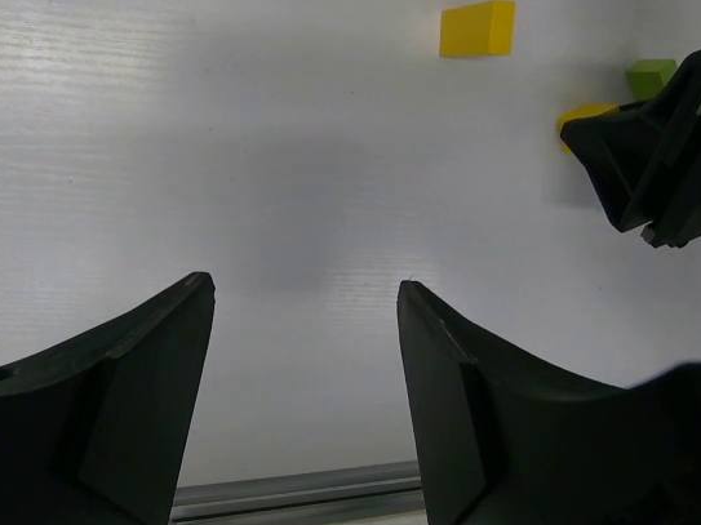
<question>Measure the sideways offset of the small lime-green square block at [648, 76] from the jaws. (Unit: centimeters) Use signs: + is right.</question>
<answer>+20.5</answer>
<question>if the hand moves 24cm straight ahead, does it still fall short of the narrow yellow block at [479, 29]
Reply YES or NO.</question>
<answer>NO</answer>
<question>What distance is the small lime-green square block at [648, 76] from the camera at in centimeters?</question>
<answer>30.9</answer>
